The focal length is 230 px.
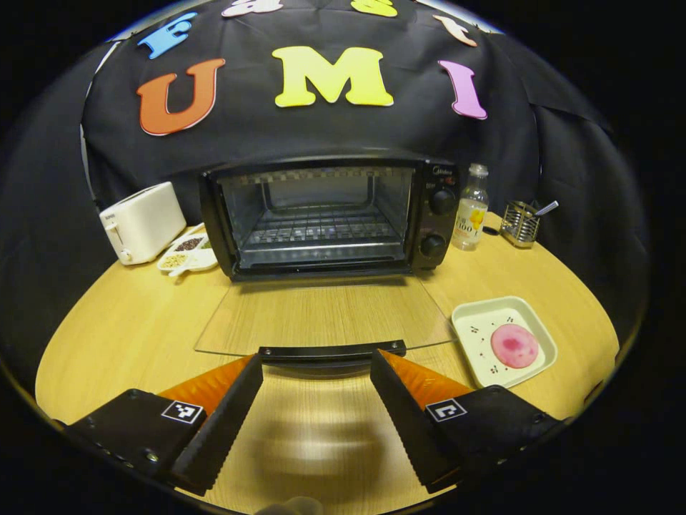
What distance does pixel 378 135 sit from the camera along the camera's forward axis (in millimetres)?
542

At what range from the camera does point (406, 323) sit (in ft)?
0.832

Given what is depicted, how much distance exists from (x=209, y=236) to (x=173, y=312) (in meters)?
0.139

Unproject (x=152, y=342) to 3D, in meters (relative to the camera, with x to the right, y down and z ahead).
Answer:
(-0.242, 0.126, 0.197)

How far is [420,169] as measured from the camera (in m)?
0.240

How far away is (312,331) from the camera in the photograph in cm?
24.4

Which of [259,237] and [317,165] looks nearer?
[317,165]

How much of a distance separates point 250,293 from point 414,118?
2.159 ft

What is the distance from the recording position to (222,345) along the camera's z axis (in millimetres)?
216

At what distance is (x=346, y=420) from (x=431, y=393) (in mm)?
112

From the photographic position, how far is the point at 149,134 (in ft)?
1.276

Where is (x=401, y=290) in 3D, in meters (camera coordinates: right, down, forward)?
(0.083, 0.051, 0.307)

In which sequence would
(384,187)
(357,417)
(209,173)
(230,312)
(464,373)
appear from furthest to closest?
(384,187) > (230,312) > (209,173) > (464,373) > (357,417)

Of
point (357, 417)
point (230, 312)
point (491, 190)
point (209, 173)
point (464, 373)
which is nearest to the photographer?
point (357, 417)

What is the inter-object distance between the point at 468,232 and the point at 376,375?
349mm

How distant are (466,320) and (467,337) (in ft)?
0.102

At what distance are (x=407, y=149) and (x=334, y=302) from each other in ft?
1.766

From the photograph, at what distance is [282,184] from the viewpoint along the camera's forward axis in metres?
0.475

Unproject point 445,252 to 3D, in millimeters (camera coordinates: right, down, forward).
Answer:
(146, -9, 301)

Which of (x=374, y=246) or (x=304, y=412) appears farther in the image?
(x=374, y=246)

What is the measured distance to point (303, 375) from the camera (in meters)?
0.192

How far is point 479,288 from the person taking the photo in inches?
11.85

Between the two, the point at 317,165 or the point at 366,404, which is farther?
the point at 317,165
